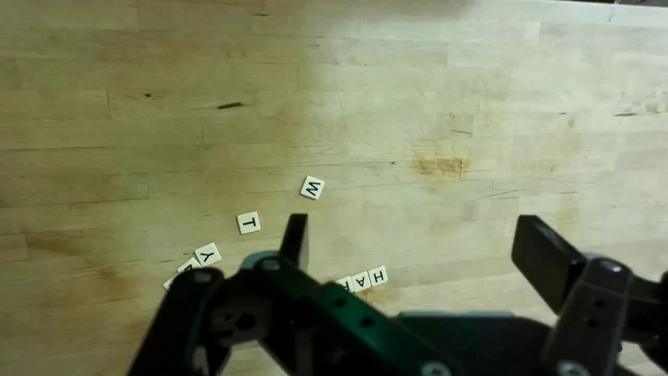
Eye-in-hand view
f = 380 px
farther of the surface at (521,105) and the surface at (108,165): the surface at (521,105)
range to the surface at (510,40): 39.1 cm
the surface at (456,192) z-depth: 41.4 cm
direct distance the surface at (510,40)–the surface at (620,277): 34.6 cm
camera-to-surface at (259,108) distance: 34.8 cm
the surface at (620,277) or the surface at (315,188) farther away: the surface at (315,188)
